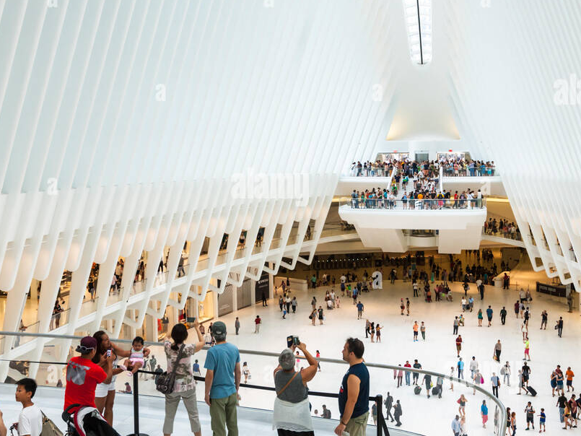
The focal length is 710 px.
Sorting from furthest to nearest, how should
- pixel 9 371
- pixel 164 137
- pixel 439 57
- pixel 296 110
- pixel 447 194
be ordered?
pixel 439 57 → pixel 447 194 → pixel 296 110 → pixel 164 137 → pixel 9 371

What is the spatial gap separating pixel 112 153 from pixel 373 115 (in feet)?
85.5

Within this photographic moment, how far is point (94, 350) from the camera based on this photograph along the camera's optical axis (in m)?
5.56

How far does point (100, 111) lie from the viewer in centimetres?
1479

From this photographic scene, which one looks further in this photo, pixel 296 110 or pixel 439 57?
pixel 439 57

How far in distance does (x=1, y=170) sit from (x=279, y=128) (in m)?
13.5

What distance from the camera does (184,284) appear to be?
24.8 metres

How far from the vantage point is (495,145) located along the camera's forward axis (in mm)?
36457

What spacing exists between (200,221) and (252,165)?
9.59 ft

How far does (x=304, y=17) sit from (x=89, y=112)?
11.2 meters

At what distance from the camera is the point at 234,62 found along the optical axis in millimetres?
19591

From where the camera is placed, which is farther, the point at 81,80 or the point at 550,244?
the point at 550,244

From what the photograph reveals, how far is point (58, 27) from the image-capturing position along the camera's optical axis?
12.2 metres

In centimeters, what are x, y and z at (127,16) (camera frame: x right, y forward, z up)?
(-324, 1409, 398)

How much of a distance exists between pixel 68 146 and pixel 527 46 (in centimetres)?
1491

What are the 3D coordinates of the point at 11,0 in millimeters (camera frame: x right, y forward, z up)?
(-4427, 11242, 3456)

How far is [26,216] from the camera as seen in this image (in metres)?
14.0

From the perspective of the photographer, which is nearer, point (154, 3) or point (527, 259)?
point (154, 3)

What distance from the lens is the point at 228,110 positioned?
20391 mm

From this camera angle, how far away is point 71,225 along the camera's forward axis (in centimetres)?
1580

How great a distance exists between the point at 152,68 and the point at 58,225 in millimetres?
4098

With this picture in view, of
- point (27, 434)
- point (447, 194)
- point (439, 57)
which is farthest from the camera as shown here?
point (439, 57)

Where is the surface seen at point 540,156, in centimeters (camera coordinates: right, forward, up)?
(937, 2706, 231)
